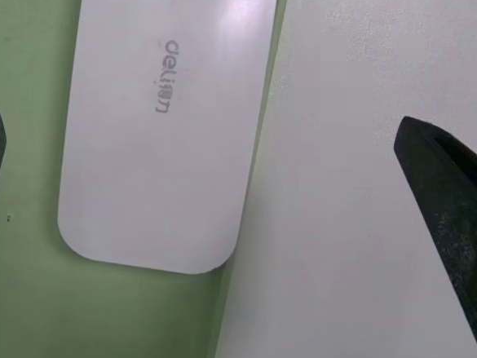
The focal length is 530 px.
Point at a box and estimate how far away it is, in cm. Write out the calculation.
Position in the image: (165, 179)
Edge pixels: (74, 54), (264, 82)
Span in the image = √((264 − 74)² + (82 − 54)²) = 192 px
True span ≈ 6.0 cm
Distance from the camera = focal length × true span ÷ span in the image = 530 × 6.0 ÷ 192 = 16.6 cm
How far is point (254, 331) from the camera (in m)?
0.21
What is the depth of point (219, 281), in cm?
20.3
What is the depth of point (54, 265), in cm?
20.4
